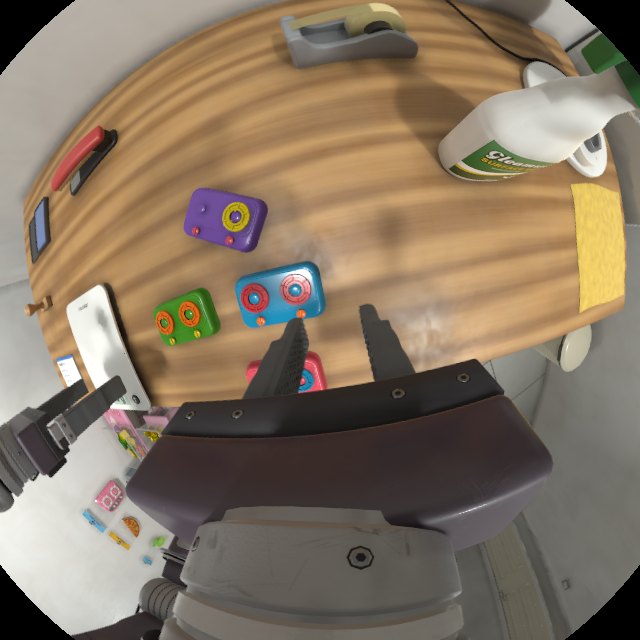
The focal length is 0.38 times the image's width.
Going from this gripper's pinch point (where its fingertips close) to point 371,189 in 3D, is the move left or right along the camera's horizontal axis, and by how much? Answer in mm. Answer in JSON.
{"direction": "right", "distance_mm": 42}

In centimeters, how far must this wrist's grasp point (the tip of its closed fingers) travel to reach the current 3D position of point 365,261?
9.2

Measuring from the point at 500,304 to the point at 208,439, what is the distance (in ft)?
1.029

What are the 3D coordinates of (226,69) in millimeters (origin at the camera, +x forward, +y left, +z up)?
(174, 120, 322)

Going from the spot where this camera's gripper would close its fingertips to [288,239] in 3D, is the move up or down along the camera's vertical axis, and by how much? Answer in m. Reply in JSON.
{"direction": "up", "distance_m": 0.087}

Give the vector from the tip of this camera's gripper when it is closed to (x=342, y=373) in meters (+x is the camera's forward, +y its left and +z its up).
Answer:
(0.095, -0.016, -0.059)

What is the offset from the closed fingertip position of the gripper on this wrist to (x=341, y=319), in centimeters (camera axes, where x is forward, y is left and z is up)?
(7.5, -1.3, 0.5)

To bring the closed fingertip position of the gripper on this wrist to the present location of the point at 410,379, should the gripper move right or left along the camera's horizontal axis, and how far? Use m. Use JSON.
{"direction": "right", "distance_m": 0.018}

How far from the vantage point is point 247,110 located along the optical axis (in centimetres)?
19.6

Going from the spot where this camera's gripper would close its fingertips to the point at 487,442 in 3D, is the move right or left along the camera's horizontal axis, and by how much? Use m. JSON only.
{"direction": "right", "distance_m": 0.026}

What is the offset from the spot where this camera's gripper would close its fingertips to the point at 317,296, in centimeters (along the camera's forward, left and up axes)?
(5.4, 1.3, 2.7)

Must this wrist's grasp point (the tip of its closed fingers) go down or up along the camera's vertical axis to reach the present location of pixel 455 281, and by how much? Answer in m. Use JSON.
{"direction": "up", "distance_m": 0.047}

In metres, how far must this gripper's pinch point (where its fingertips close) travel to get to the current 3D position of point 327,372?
0.112

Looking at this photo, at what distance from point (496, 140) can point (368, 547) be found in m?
0.219

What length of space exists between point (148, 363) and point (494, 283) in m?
0.488

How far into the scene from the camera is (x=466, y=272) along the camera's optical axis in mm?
233

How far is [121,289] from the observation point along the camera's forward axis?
0.274 meters

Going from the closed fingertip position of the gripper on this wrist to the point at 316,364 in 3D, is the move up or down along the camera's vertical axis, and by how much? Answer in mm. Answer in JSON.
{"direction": "down", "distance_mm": 45}

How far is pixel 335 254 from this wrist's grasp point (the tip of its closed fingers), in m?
0.090

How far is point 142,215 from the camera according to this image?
9.46 inches
